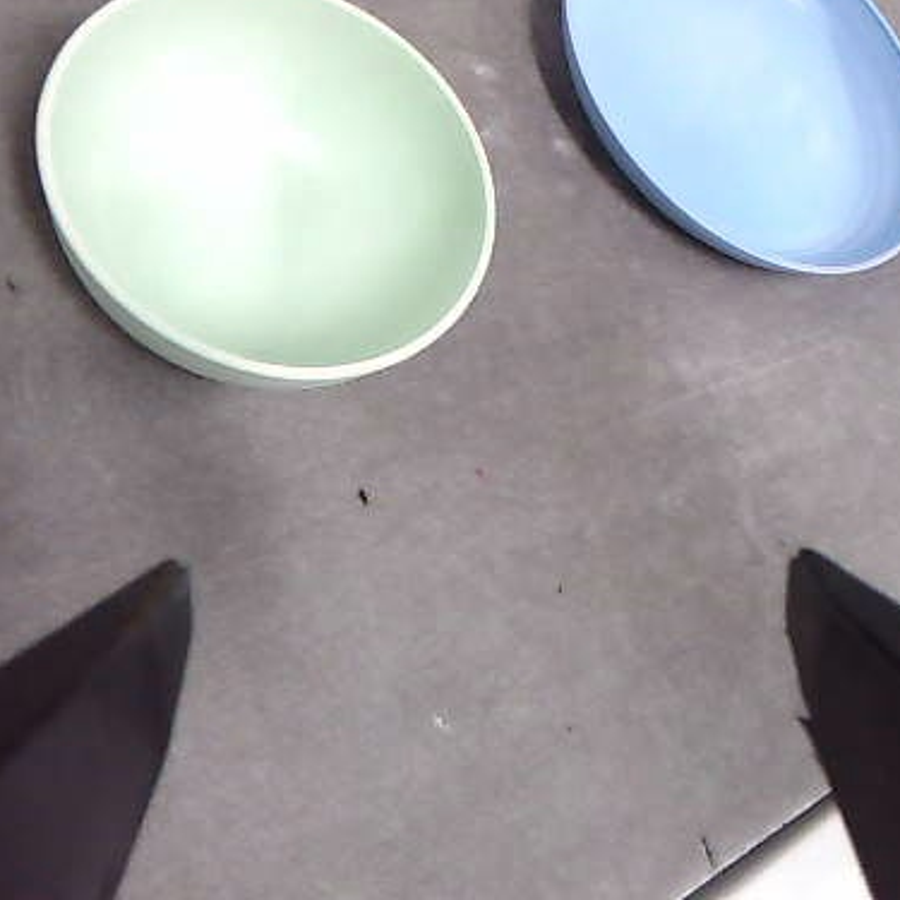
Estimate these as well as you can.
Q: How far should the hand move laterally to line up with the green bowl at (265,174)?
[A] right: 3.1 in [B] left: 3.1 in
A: B
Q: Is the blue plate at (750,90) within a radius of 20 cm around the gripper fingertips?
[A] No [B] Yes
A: A
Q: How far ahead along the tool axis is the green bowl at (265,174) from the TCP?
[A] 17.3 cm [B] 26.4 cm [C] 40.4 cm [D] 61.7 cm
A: B
